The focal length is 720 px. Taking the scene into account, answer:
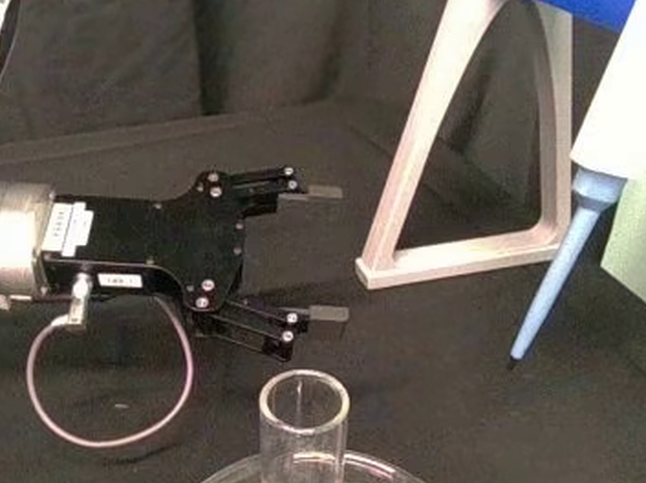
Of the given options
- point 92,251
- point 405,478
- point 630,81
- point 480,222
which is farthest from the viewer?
point 480,222

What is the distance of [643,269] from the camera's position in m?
0.94

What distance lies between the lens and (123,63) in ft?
2.39

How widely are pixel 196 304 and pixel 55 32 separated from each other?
47.8cm

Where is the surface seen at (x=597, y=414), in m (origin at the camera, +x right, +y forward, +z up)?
(0.158, 0.429, -0.101)

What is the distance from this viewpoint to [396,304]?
20.02 inches

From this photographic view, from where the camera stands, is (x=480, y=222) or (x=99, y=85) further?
(x=99, y=85)

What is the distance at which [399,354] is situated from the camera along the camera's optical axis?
466mm

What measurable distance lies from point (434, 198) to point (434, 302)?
5.79 inches

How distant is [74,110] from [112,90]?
46mm

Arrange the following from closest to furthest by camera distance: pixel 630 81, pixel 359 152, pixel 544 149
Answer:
pixel 630 81, pixel 544 149, pixel 359 152

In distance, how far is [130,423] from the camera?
1.296 ft

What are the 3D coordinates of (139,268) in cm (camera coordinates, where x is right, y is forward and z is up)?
(-8.8, 33.8, -1.3)

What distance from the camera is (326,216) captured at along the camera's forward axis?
0.61 metres

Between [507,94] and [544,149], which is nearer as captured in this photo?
[544,149]

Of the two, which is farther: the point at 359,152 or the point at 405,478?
the point at 359,152

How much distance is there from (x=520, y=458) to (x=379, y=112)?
0.48 m

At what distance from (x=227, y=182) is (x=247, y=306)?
76 millimetres

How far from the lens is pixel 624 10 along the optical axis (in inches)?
13.23

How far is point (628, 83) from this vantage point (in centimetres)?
29.1

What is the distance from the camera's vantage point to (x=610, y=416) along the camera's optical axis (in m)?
0.43

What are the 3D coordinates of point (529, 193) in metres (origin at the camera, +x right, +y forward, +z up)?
(0.250, 0.916, 0.058)

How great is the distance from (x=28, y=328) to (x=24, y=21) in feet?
1.17
